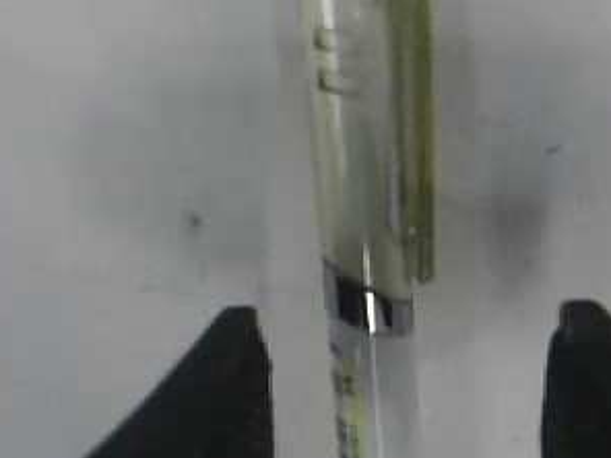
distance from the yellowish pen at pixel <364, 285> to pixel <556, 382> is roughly 0.029 m
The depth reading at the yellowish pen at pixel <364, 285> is 0.129 m.
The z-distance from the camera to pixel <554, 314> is 0.142 m.
